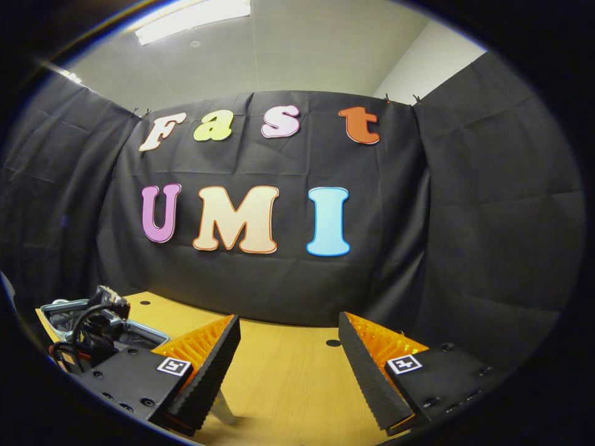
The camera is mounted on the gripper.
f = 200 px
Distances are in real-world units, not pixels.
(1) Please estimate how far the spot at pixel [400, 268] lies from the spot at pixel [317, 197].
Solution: 49.3 centimetres.
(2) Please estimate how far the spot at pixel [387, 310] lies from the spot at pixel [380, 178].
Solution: 65.8 centimetres.
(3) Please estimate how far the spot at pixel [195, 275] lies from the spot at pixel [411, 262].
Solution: 94.8 centimetres.
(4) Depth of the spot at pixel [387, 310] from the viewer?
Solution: 73.7 centimetres.
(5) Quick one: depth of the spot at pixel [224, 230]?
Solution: 76.9 centimetres.
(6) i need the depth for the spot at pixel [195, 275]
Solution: 75.2 centimetres.
